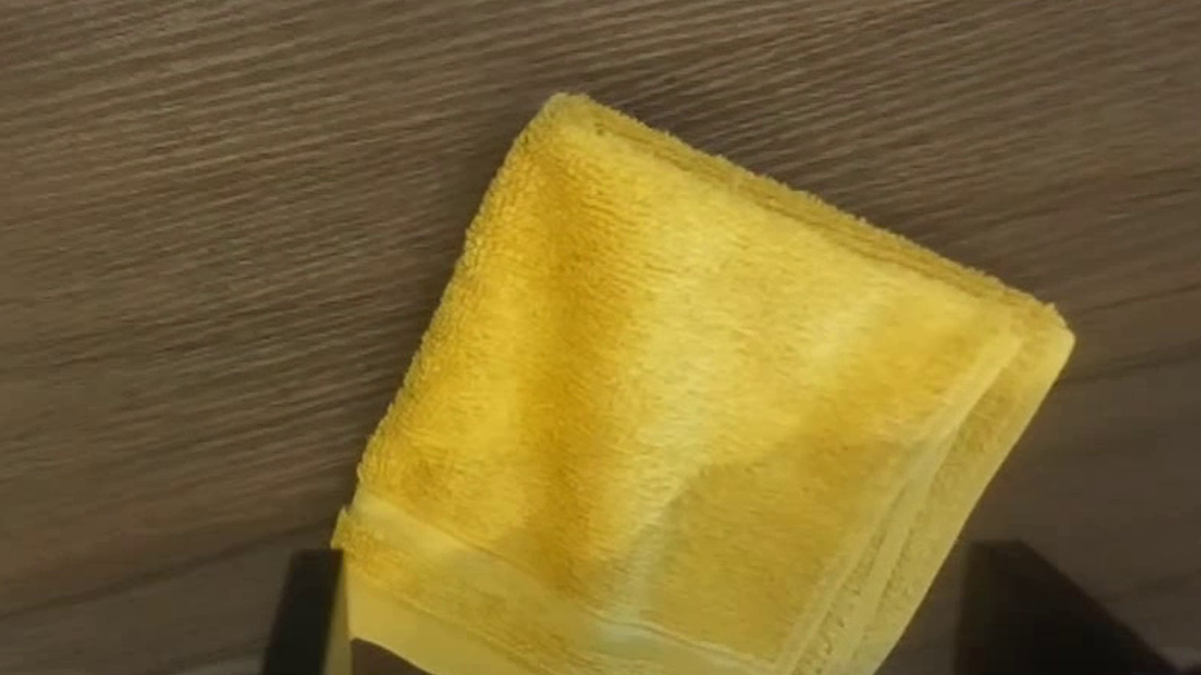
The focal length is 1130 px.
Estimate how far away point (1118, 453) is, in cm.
35.7
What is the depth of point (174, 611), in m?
0.371
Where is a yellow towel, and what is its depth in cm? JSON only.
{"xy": [698, 415], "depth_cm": 33.8}
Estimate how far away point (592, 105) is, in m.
0.314
